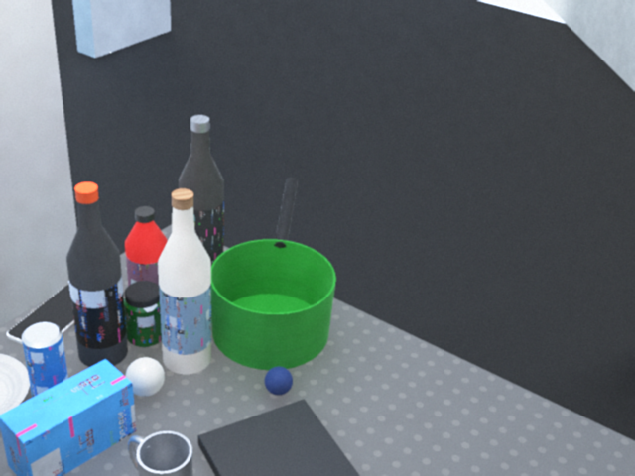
closer one (the spot at (114,343), the box at (69,422)): The box at (69,422)
the jar at (143,313) depth (from camera): 1.29 meters
the spot at (398,387) observed depth: 1.30 meters
the bottle at (185,293) z distance from camera: 1.21 meters
depth to the ball at (278,381): 1.24 meters
camera proximity the spot at (299,467) vs the spot at (377,59): The spot at (299,467)
